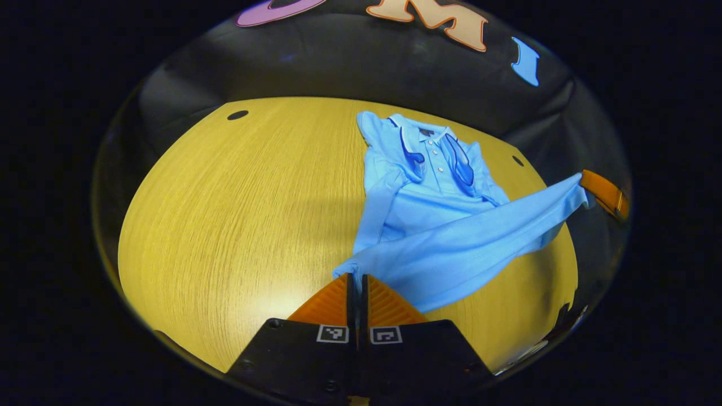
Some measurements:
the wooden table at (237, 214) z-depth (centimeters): 16.8
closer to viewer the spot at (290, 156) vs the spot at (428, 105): spot at (290, 156)
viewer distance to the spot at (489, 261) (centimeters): 17.5
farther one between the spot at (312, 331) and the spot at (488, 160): spot at (488, 160)
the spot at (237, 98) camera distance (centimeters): 33.0
